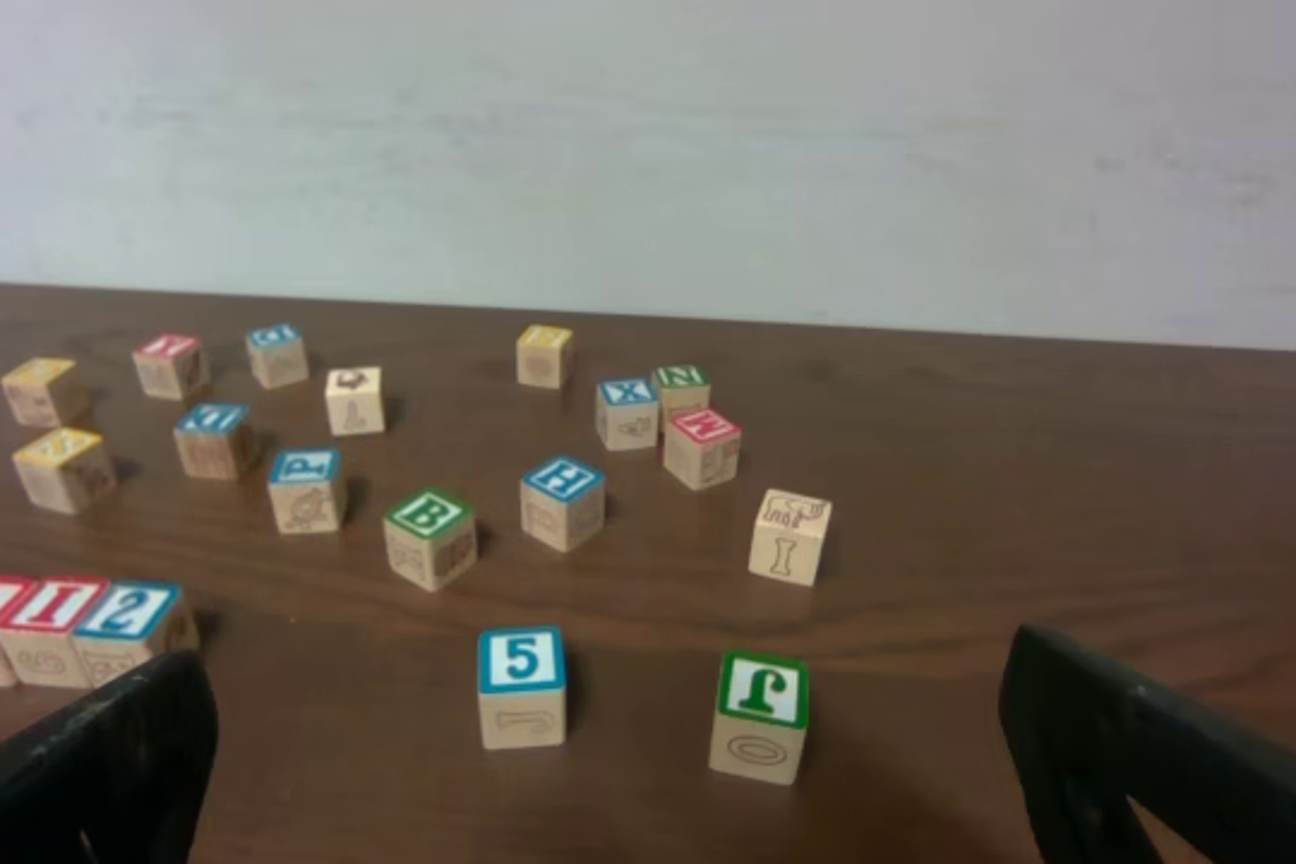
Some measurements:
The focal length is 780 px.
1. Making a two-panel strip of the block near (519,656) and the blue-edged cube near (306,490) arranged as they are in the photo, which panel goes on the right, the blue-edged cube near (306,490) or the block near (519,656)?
The block
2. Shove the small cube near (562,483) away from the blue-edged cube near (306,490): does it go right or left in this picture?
Right
